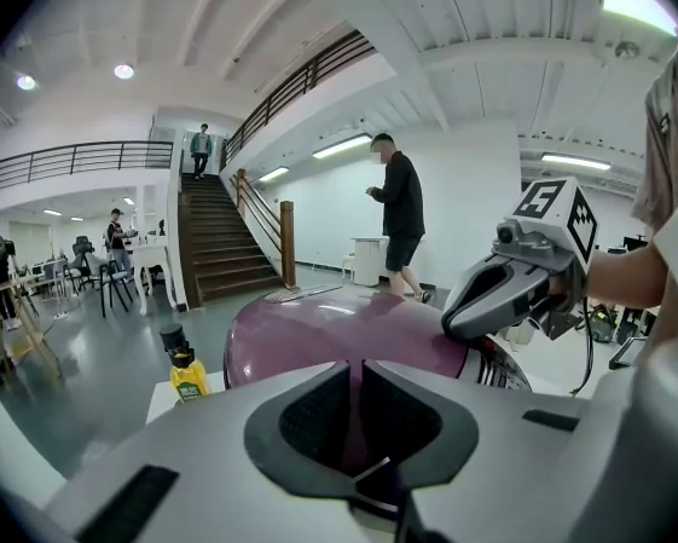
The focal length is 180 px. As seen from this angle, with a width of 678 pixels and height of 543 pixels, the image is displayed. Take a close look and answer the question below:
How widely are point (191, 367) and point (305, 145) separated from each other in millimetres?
3988

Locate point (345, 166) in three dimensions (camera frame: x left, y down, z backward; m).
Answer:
(-0.096, -2.035, -3.246)

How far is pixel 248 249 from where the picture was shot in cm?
308.3

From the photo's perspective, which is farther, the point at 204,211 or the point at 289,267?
the point at 204,211

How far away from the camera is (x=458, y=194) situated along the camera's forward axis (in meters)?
2.108

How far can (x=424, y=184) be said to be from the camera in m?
2.390

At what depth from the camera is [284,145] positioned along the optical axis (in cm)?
282.4

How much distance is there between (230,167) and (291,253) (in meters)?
3.463

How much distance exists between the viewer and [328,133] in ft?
8.956

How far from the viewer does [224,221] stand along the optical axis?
3338 mm

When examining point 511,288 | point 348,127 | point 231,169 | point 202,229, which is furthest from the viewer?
point 231,169

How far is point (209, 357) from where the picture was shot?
1145mm

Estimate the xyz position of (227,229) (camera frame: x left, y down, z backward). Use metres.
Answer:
(2.164, -0.819, -3.244)

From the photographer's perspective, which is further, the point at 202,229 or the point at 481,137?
the point at 202,229

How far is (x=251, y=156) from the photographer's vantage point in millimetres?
3155

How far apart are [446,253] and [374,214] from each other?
1.365 meters

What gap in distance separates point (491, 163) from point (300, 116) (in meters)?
2.653

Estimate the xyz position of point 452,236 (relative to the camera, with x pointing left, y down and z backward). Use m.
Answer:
(-1.590, -0.500, -2.271)

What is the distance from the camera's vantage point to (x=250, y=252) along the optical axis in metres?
3.066

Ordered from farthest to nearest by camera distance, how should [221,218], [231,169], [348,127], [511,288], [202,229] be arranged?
[231,169]
[221,218]
[202,229]
[348,127]
[511,288]

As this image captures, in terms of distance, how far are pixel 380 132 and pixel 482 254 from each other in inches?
100.12

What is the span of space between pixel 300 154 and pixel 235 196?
1.935m

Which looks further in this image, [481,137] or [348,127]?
[348,127]
